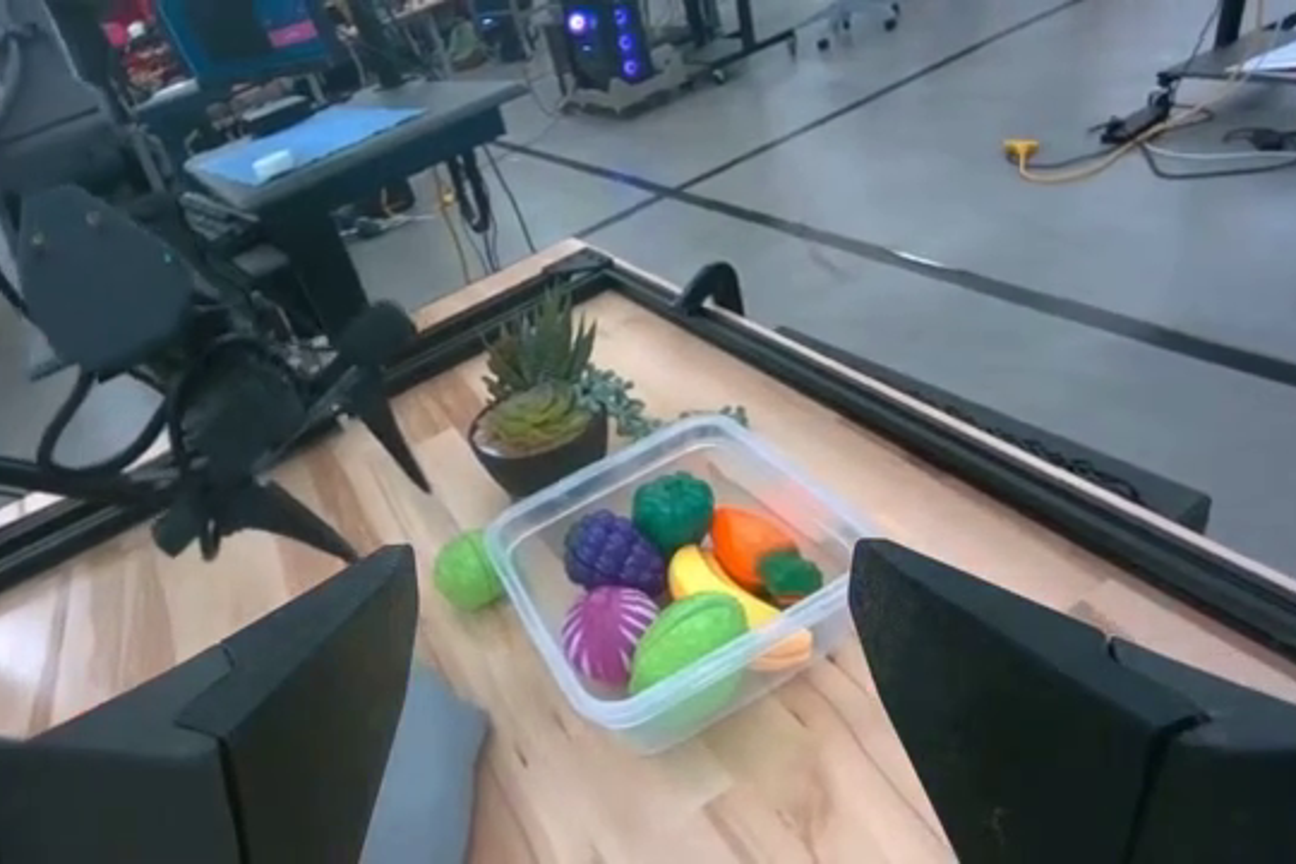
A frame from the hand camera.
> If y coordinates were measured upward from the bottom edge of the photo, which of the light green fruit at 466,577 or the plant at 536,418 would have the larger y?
the plant
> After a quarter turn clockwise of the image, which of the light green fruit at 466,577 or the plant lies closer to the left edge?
the light green fruit
